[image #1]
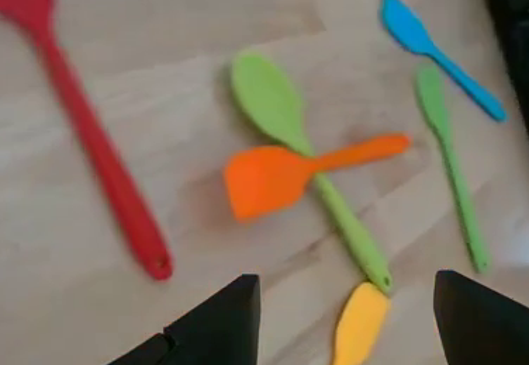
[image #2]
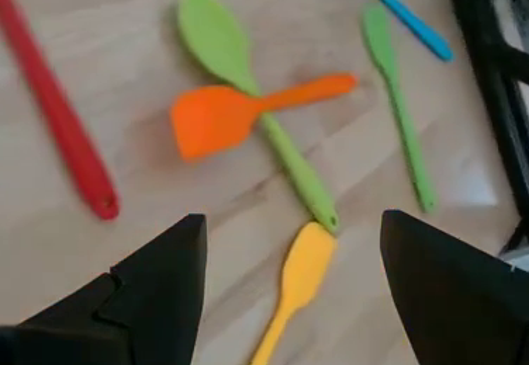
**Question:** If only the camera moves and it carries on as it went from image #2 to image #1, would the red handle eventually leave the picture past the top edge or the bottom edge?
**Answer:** the bottom edge

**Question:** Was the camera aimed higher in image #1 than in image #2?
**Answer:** yes

